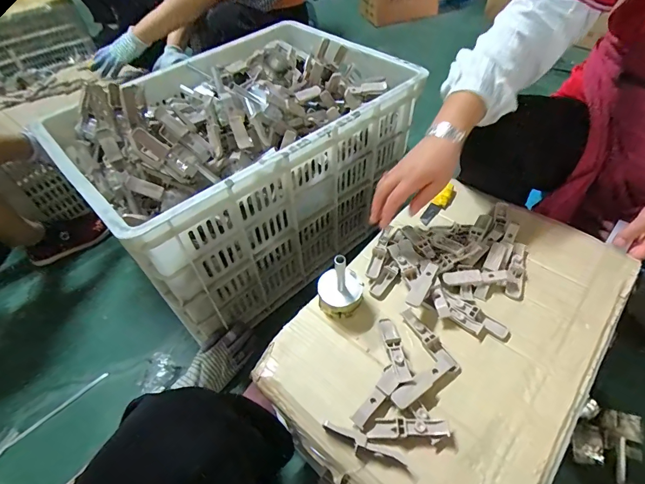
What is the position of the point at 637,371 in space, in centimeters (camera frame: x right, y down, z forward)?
(63.4, 26.2, 73.0)

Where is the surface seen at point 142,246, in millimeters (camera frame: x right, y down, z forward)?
(-262, 6, 528)

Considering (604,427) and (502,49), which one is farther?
(604,427)

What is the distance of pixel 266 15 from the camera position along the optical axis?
3.753ft

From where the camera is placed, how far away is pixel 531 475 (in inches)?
15.13

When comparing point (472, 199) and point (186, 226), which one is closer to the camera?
point (186, 226)

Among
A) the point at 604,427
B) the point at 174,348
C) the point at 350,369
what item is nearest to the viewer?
the point at 350,369

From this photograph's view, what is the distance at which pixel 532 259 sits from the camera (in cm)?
56.3

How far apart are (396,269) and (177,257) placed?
347mm

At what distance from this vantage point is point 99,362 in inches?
31.53

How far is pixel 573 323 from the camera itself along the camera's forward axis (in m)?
0.496

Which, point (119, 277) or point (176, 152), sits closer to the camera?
point (176, 152)

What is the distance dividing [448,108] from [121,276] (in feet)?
2.916

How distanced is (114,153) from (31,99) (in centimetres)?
62.2

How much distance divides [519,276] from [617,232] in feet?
0.717

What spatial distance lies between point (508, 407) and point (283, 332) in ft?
0.970

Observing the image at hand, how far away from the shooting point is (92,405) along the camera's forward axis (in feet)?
2.474

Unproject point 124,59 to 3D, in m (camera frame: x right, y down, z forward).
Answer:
(-0.550, -0.508, 1.006)

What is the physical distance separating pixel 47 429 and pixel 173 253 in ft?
1.617

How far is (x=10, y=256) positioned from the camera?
85.8 centimetres

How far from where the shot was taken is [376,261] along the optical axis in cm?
56.4

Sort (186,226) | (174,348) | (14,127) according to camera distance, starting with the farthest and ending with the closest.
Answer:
(14,127) → (174,348) → (186,226)

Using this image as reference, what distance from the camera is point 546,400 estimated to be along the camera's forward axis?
16.96 inches
